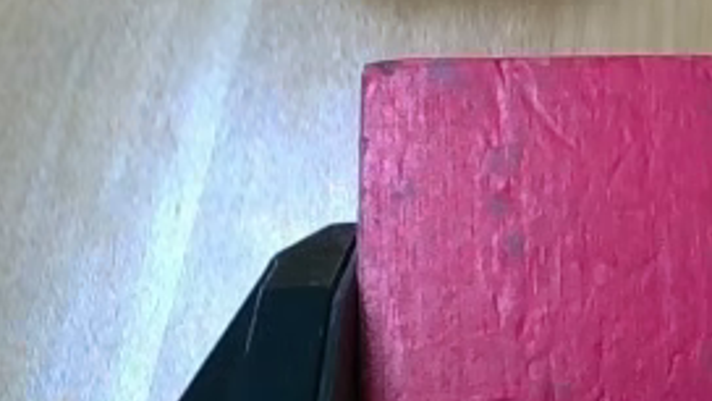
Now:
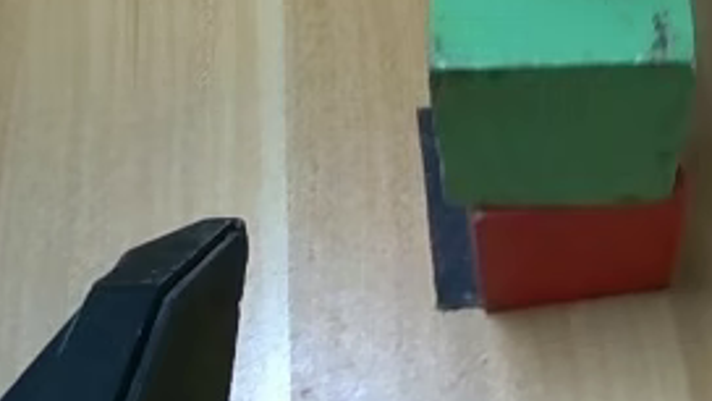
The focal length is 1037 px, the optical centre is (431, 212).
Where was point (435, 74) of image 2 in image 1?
moved
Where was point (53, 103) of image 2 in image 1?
out of view
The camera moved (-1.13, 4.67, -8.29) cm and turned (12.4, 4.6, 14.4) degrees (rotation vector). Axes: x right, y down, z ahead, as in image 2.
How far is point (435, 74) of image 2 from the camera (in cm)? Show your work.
Same point in image 1: it moved, so can't triangulate
Depth ≈ 15.3 cm
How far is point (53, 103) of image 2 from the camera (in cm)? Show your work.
Same point in image 1: out of view, so can't triangulate
Depth ≈ 25.2 cm
